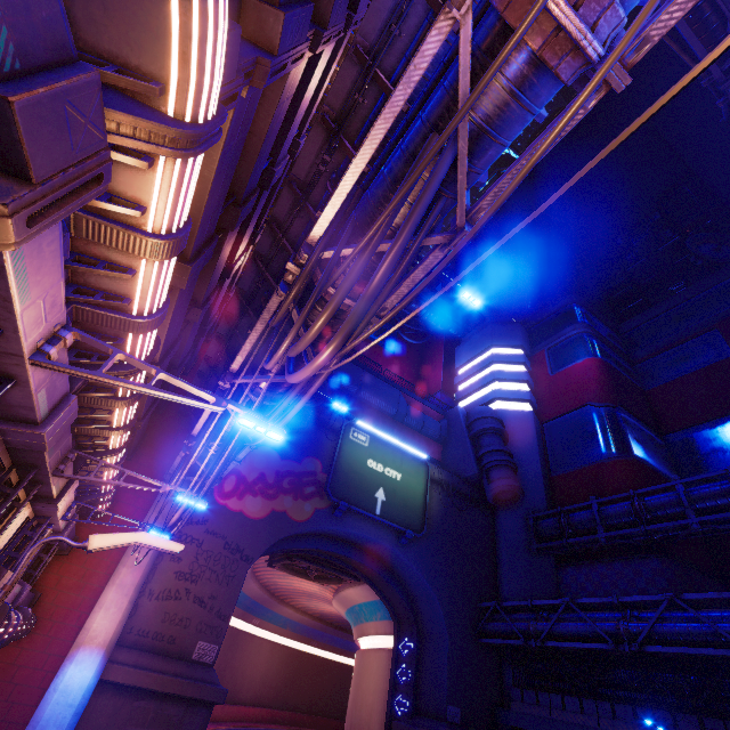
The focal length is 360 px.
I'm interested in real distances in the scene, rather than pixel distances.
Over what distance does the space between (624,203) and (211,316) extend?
68.9 m

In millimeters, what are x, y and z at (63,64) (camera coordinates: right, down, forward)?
(-1979, -1972, 2395)

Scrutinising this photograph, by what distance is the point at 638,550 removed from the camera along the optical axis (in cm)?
2303

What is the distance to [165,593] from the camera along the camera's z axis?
16.0 metres

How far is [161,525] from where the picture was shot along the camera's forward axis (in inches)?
620

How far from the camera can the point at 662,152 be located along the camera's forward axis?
53.8m

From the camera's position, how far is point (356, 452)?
2441cm

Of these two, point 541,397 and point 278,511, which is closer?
point 278,511

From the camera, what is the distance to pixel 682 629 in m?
15.5

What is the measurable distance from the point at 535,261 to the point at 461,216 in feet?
222

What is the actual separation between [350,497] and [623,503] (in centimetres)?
1741

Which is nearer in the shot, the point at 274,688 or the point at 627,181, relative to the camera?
the point at 274,688

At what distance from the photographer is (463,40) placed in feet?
13.6

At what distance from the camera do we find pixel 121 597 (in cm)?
1341

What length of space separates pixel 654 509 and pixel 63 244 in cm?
2891

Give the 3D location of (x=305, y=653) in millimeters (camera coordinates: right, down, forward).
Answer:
(-8552, 41130, 52125)

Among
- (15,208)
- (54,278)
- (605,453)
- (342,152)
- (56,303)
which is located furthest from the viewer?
(605,453)

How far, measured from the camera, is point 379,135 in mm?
5191

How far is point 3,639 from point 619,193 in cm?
7873

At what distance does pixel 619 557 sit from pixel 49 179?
99.6 feet

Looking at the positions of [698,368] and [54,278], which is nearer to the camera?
[54,278]

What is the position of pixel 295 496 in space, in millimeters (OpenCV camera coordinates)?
(-4032, 7698, 21328)

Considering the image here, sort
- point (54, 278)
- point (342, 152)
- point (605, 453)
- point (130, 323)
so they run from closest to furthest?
point (54, 278) < point (130, 323) < point (342, 152) < point (605, 453)
